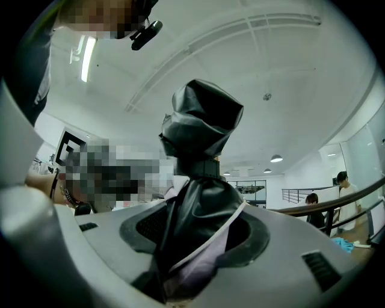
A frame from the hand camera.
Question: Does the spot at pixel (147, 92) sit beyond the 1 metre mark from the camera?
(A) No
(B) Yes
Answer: (B)

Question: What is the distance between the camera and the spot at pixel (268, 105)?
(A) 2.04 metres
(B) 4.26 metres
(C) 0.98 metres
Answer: (A)

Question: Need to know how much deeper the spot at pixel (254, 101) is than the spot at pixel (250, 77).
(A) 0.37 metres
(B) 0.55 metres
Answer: (B)

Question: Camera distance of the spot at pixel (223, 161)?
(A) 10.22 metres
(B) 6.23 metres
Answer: (B)

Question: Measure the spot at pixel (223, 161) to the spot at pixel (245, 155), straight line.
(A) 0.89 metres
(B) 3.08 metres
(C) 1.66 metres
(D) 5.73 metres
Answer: (C)

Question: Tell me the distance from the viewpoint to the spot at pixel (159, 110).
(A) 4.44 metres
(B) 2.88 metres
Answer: (B)

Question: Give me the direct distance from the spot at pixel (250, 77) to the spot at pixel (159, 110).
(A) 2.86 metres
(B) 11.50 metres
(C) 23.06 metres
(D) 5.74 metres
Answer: (A)

